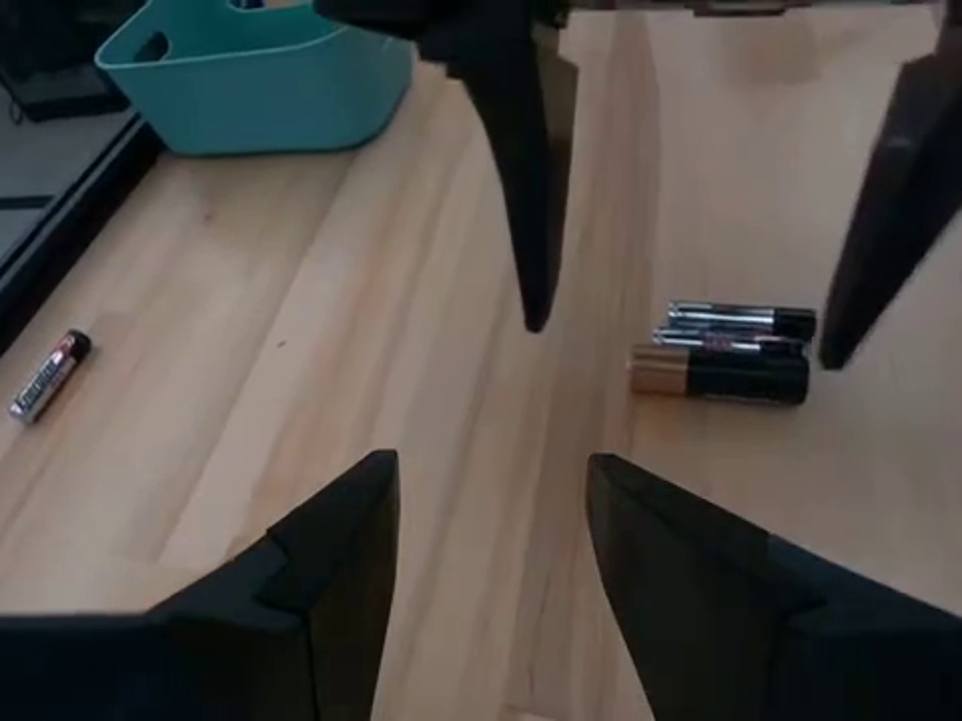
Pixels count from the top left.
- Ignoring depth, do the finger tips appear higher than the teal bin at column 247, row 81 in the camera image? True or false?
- False.
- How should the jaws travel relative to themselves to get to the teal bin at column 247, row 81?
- The move is 9.7 cm to the left, 7.8 cm up and 23.4 cm forward.
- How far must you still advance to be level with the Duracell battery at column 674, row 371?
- Close to 8.7 cm.
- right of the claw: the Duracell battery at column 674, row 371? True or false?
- True.
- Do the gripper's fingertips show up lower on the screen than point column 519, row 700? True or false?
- False.
